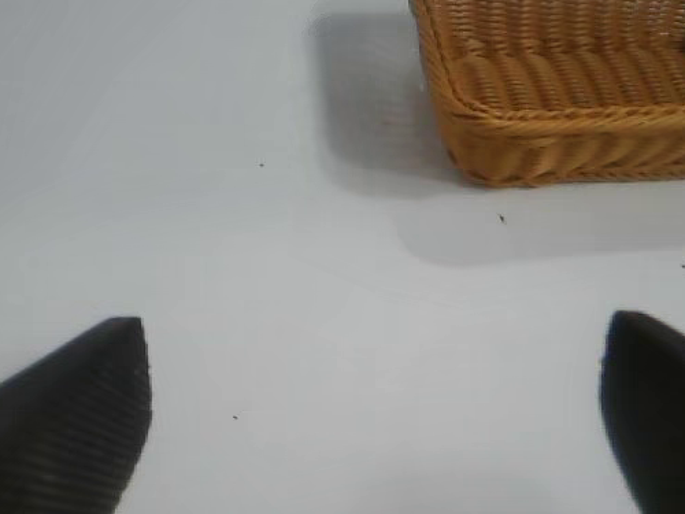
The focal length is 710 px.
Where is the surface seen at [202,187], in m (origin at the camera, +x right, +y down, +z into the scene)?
(-0.091, -0.045, 0.463)

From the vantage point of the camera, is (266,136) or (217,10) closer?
(266,136)

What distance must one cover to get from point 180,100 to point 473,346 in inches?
10.71

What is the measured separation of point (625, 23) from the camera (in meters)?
0.533

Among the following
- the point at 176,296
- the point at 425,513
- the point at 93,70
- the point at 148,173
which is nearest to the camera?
the point at 425,513

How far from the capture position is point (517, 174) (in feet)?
1.464

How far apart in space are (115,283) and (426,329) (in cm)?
18.1

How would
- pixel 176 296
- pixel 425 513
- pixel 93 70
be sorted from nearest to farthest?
pixel 425 513 → pixel 176 296 → pixel 93 70

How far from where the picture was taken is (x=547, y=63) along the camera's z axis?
1.730 ft

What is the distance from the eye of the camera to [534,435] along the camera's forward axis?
0.374 metres

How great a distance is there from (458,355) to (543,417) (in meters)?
0.055

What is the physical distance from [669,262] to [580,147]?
0.097m

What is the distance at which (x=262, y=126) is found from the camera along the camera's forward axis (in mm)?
498

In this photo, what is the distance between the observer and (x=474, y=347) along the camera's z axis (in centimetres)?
40.1

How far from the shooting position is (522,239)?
0.443 metres

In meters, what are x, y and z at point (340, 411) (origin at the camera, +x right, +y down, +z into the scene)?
(-0.001, 0.081, 0.379)

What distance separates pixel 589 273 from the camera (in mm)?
431

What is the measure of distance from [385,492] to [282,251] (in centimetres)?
15.5

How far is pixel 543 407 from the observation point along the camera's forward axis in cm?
38.3

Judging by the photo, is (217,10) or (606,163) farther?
(217,10)

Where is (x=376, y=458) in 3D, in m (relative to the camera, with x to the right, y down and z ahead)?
(0.017, 0.102, 0.366)

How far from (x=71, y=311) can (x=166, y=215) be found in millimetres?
80

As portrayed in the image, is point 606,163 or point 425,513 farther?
point 606,163
